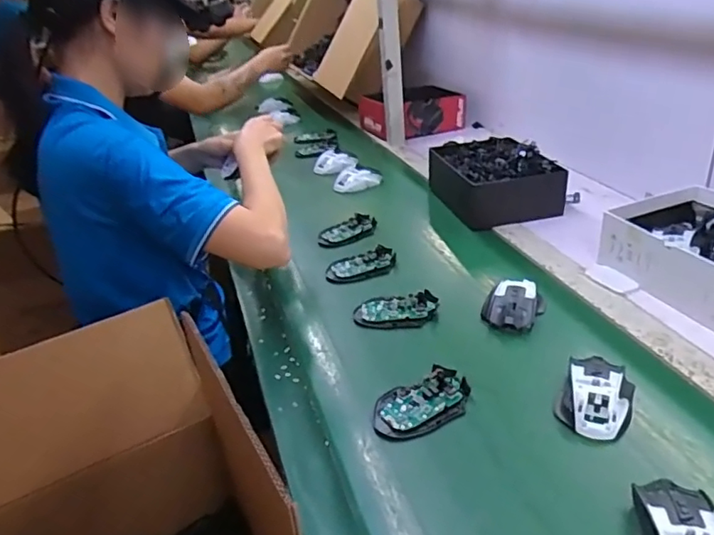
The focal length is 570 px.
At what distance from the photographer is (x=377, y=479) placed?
1.810 ft

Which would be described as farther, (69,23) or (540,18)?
(540,18)

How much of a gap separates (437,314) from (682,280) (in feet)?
1.048

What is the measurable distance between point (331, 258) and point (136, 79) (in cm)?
41.4

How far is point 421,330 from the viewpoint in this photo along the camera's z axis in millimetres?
753

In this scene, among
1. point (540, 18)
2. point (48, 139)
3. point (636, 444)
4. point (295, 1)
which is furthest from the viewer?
point (295, 1)

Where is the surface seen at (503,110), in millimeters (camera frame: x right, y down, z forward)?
(393, -422, 1516)

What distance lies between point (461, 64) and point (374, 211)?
26.36 inches

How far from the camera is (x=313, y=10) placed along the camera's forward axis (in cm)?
210.1

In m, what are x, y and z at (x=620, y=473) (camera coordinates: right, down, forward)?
(0.249, 0.195, 0.533)

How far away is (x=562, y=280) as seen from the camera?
0.828 meters

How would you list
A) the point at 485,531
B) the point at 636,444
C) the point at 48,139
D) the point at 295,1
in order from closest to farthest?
1. the point at 485,531
2. the point at 636,444
3. the point at 48,139
4. the point at 295,1

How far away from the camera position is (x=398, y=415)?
0.613 meters

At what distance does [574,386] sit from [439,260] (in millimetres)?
350

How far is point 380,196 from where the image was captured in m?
1.175

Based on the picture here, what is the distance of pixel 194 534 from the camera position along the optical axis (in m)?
0.814

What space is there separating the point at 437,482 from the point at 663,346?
34.6cm

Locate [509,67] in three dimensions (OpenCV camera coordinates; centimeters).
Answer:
(39.9, -52.2, 147.5)

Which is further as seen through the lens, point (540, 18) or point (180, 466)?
point (540, 18)

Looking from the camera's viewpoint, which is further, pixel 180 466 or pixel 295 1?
pixel 295 1

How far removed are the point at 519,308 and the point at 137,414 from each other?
2.346 ft

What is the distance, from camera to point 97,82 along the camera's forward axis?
2.794ft

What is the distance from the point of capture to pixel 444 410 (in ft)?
2.017
